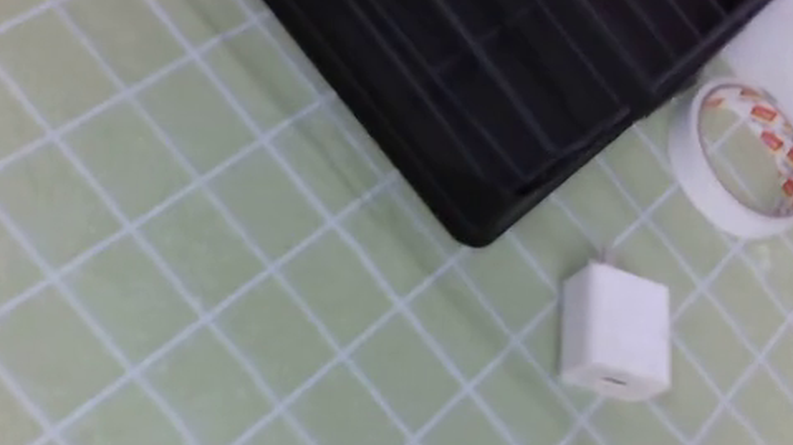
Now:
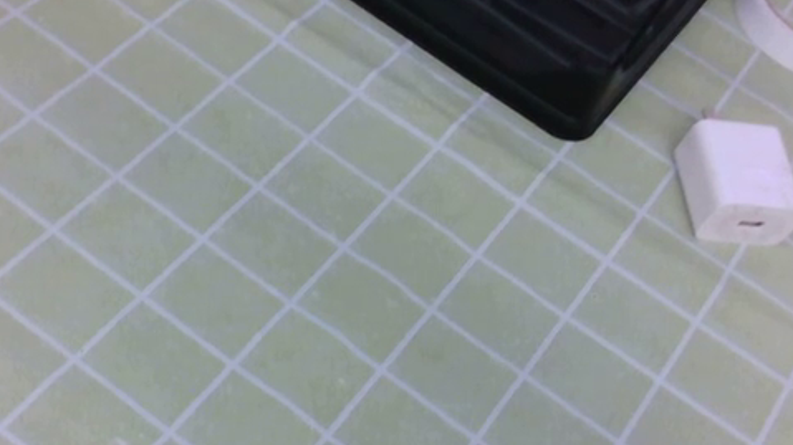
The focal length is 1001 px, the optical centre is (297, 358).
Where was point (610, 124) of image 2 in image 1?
[509, 235]
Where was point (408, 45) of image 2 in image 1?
[330, 95]
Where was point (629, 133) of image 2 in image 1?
[526, 248]
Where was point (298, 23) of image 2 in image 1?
[220, 41]
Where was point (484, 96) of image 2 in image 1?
[393, 175]
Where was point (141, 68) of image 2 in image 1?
[31, 54]
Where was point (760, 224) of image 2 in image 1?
[623, 383]
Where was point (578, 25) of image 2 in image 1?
[506, 131]
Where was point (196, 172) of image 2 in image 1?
[65, 195]
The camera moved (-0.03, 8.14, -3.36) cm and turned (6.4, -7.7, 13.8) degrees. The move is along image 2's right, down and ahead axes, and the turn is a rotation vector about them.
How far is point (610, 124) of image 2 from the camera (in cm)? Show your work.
In image 1: (509, 235)
Lens distortion: small
Without the rotation = (509, 235) rotated by (-6.4, 7.7, -13.8) degrees = (627, 280)
Shift in y = 280 - 124 = 156 px
Pixels from centre = 280 - 358 = -78 px
Depth = (focal length * move down - pixels from centre * move ahead) / shift = (1001 * 8.14 - (-78) * (-3.36)) / 156 = (8148.14 - 262.08) / 156 = 7886.06 / 156 = 50.6 cm
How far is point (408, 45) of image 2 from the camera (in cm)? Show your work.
In image 1: (330, 95)
Lens distortion: small
Without the rotation = (330, 95) rotated by (-6.4, 7.7, -13.8) degrees = (413, 193)
Shift in y = 193 - 45 = 148 px
Pixels from centre = 193 - 358 = -165 px
Depth = (focal length * move down - pixels from centre * move ahead) / shift = (1001 * 8.14 - (-165) * (-3.36)) / 148 = (8148.14 - 554.4) / 148 = 7593.74 / 148 = 51.3 cm
